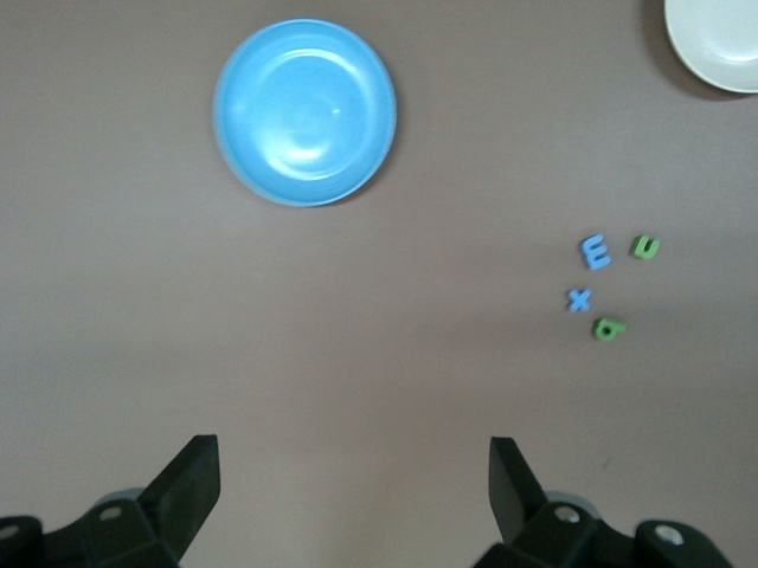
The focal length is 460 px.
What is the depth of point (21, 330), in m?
0.587
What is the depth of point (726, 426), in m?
0.567
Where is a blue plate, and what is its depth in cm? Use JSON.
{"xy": [304, 113], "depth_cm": 52.5}
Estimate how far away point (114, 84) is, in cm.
53.5
